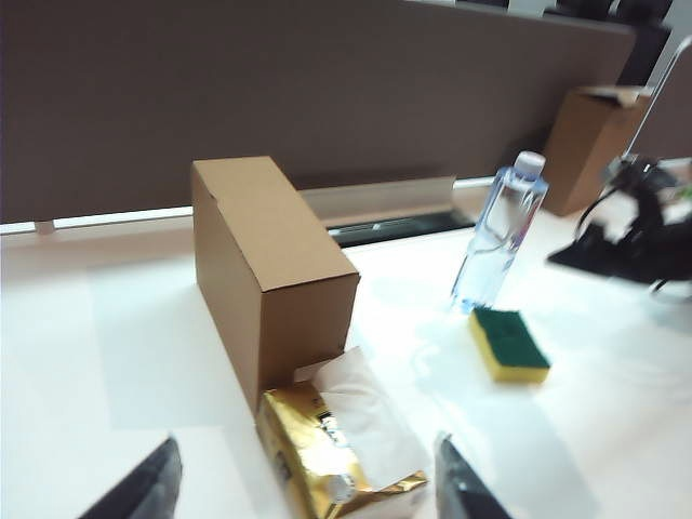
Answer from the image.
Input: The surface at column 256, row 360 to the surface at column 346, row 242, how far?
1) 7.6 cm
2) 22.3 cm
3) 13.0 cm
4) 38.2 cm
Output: 4) 38.2 cm
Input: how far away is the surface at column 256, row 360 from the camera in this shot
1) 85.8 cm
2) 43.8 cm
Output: 2) 43.8 cm
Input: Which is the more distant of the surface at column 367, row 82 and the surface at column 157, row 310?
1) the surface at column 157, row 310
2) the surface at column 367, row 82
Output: 2) the surface at column 367, row 82
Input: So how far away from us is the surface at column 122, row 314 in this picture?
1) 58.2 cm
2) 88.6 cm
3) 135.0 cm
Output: 1) 58.2 cm
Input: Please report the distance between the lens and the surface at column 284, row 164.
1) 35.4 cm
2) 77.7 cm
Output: 2) 77.7 cm
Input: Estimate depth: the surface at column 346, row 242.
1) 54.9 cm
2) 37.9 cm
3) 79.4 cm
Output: 3) 79.4 cm
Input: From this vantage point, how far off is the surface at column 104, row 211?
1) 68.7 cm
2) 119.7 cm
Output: 1) 68.7 cm
